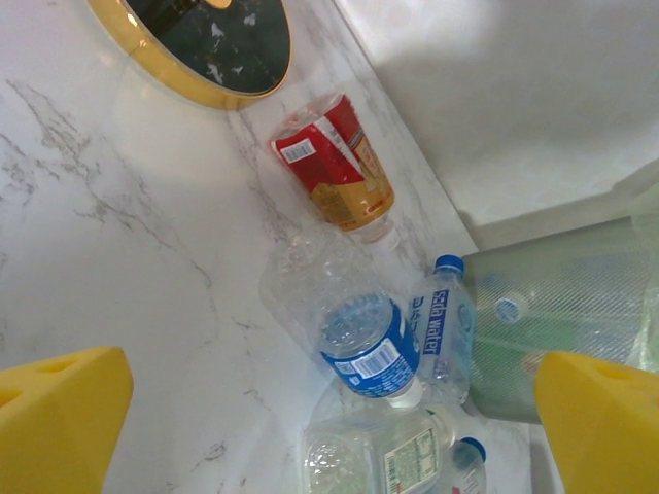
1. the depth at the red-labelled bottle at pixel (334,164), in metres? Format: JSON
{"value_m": 0.28}
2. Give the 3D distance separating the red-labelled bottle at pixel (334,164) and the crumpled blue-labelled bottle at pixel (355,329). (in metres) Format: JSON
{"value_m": 0.12}
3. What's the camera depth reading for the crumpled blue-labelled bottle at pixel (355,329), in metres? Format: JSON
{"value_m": 0.28}
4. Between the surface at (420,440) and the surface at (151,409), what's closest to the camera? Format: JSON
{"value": "surface at (151,409)"}
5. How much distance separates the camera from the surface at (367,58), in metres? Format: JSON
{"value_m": 0.47}
